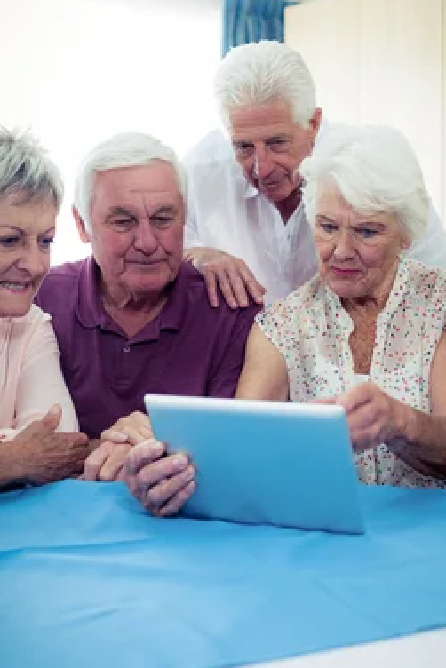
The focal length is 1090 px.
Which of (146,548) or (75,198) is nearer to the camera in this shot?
(146,548)

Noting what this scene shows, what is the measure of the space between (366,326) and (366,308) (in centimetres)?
4

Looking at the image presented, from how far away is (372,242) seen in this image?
1.99 meters

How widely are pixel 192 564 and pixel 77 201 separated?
43.9 inches

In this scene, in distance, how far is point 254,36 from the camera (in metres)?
5.72

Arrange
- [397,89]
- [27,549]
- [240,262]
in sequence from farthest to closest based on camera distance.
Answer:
[397,89] > [240,262] > [27,549]

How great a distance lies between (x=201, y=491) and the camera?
1.52 metres

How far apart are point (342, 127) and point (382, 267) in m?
0.34

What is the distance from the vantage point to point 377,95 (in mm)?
4940

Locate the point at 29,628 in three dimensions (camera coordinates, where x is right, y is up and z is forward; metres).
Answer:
(-0.19, -0.29, 1.07)

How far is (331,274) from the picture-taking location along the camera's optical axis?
203cm

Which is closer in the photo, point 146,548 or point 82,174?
point 146,548

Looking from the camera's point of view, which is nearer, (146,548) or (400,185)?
(146,548)

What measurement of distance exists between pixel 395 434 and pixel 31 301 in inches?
27.0

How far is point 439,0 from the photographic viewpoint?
4.56 metres

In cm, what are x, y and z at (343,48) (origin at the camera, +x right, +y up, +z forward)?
(57, 134, 511)

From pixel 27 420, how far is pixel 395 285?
28.4 inches

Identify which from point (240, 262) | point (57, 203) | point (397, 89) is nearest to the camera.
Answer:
point (57, 203)

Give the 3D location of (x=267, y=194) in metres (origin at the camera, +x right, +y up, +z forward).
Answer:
(0.12, 0.37, 2.85)

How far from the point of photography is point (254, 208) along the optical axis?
2.99m

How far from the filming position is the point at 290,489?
4.66 ft

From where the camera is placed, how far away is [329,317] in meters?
2.09

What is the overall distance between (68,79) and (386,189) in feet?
12.2
